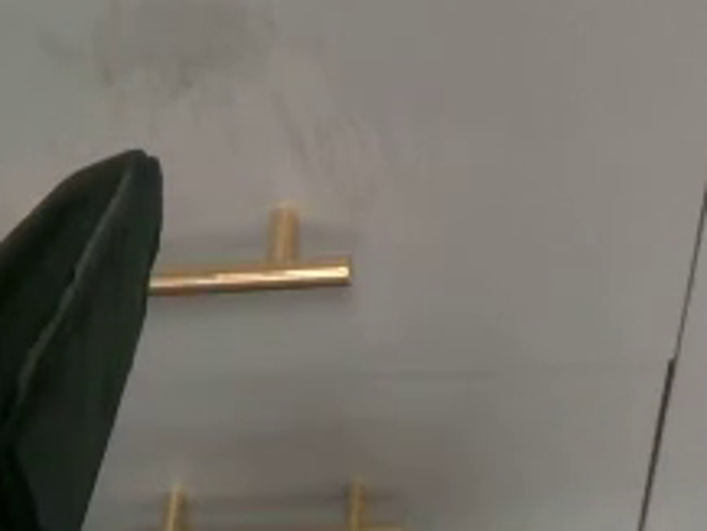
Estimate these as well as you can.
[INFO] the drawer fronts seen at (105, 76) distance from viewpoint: 378 mm
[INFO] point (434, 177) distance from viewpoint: 420 mm
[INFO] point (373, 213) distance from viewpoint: 439 mm
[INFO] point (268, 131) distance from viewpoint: 400 mm
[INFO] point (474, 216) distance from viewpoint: 441 mm
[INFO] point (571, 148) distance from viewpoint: 407 mm
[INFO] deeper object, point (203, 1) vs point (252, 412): point (252, 412)
